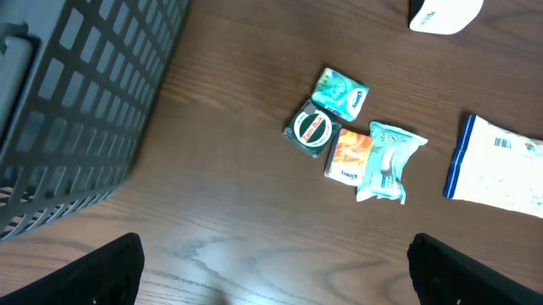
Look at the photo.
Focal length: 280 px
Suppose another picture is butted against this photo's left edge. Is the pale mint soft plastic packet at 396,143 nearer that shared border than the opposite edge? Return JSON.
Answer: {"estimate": "no"}
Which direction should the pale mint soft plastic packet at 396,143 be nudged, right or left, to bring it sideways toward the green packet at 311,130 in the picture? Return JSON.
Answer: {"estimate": "left"}
